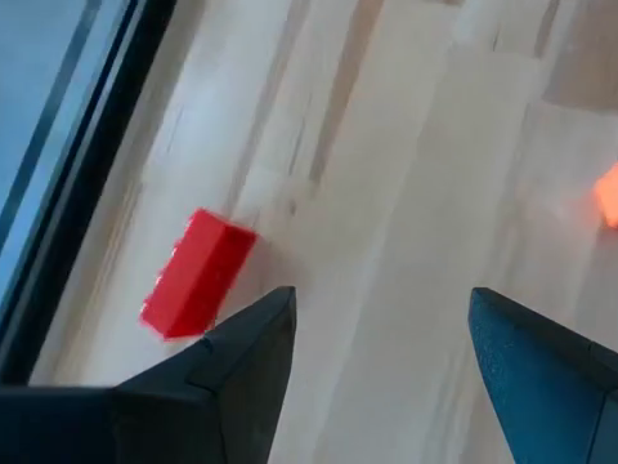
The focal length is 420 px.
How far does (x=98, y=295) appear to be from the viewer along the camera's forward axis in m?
0.254

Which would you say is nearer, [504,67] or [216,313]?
[504,67]

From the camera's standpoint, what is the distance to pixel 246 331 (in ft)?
0.261

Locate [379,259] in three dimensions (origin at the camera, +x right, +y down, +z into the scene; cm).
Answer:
(3.5, 1.4, 20.2)

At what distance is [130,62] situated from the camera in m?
0.270

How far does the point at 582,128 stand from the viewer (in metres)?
0.180

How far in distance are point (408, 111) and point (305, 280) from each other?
0.102 meters

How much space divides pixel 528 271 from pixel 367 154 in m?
0.097

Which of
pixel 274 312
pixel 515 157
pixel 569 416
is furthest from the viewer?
pixel 515 157

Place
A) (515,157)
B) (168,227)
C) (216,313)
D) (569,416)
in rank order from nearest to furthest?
(569,416)
(515,157)
(216,313)
(168,227)

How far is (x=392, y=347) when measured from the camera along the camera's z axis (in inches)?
7.43

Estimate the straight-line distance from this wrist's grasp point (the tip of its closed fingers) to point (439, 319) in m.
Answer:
0.088

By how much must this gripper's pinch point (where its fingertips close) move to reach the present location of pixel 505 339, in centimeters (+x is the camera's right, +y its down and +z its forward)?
(1.9, 0.2, -2.5)

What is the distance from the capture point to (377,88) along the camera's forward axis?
0.220 metres

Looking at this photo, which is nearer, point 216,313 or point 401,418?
point 401,418

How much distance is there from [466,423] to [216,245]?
0.450 ft

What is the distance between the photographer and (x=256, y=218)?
0.757 feet

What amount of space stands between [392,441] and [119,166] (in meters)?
0.222

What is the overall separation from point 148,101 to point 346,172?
0.141 meters

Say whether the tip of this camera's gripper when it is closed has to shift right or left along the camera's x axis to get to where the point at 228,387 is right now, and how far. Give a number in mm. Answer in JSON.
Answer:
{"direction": "left", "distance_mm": 33}

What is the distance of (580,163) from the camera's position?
17.8 cm

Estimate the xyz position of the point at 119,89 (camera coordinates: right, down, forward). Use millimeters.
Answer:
(-116, -87, 268)

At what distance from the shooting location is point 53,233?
0.257 meters

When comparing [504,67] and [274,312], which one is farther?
[504,67]

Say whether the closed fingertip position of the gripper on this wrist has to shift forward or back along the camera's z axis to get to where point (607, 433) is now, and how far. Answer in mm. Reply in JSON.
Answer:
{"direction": "back", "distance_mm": 54}

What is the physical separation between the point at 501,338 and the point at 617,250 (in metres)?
0.124

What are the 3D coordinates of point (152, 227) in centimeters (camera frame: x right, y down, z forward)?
(-9.0, -0.3, 25.3)
